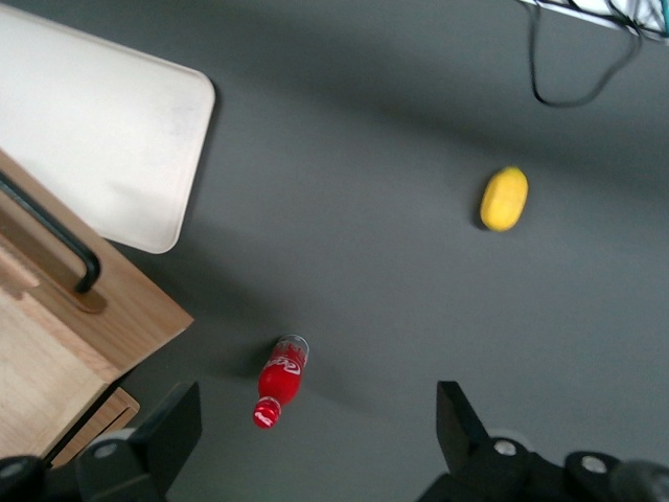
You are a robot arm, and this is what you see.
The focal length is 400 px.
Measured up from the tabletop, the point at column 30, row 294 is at 36 centimeters.
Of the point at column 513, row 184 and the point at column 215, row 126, the point at column 513, row 184 is higher.
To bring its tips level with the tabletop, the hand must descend 45 centimeters.
